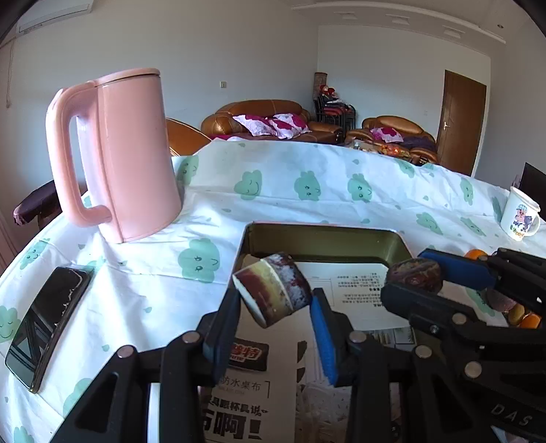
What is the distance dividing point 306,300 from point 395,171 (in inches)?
14.60

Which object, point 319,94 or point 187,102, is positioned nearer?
point 187,102

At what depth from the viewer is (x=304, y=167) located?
15.01 inches

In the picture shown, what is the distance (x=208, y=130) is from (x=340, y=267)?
256.1 centimetres

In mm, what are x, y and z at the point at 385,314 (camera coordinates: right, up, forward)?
(98, -79, 166)

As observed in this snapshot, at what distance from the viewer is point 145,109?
211mm

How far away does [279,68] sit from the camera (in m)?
3.079

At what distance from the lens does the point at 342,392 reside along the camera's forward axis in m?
0.111

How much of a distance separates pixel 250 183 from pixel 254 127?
2177 millimetres

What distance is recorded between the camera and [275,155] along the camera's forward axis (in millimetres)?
385

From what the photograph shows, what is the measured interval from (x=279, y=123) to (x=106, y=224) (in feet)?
8.960

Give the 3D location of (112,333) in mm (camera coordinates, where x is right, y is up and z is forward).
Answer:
(-137, -91, 136)

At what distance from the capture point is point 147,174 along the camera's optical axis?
0.246 m

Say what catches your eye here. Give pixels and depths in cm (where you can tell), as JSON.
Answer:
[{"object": "cartoon mug", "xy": [519, 217]}, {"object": "dark phone", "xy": [48, 317]}, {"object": "pink kettle", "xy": [130, 152], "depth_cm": 21.7}, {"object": "cloud-print cloth", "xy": [318, 192], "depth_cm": 36.5}]

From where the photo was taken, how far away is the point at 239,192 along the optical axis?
1.174ft

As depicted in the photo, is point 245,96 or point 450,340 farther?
point 245,96

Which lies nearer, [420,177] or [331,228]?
[331,228]

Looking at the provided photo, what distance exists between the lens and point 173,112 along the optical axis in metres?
2.094
